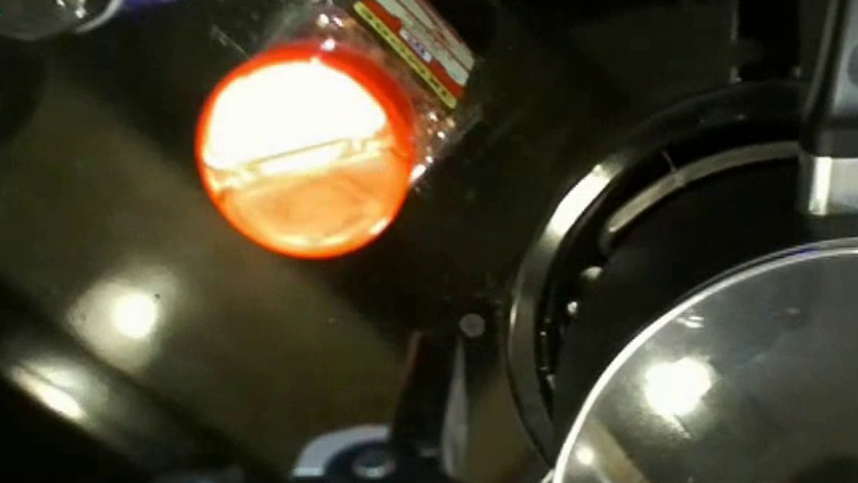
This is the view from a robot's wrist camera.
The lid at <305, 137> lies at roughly 25 cm from the camera.
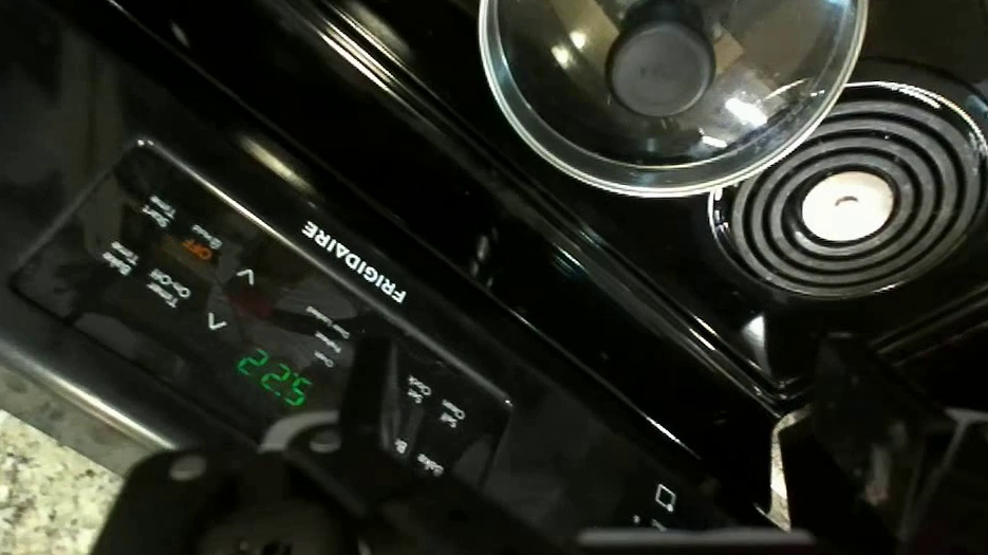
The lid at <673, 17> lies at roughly 38 cm from the camera.
